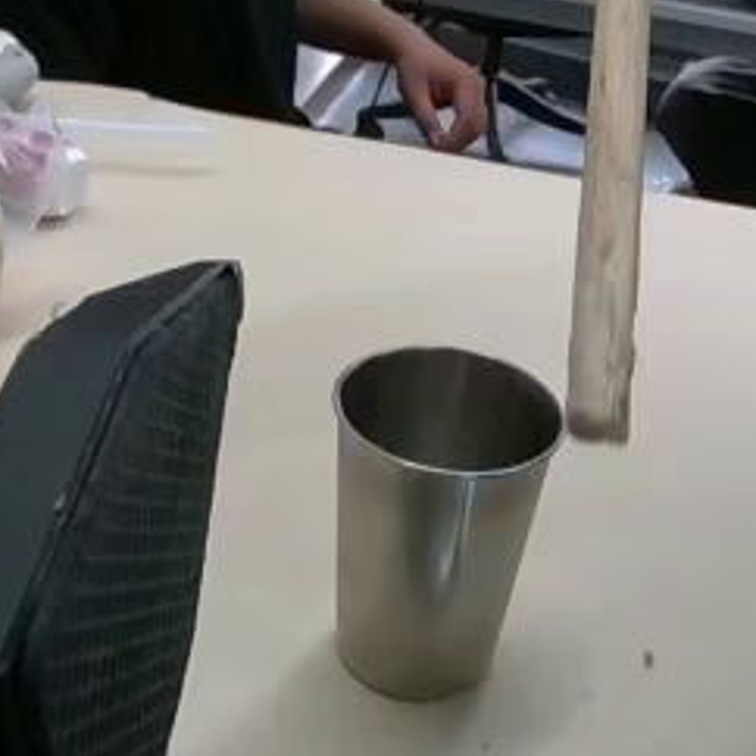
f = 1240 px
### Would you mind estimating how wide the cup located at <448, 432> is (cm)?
4.9 centimeters

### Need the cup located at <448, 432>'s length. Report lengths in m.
0.094 meters

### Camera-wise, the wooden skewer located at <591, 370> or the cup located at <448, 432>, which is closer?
the wooden skewer

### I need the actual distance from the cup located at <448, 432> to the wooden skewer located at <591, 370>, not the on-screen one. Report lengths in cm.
25.4 centimeters

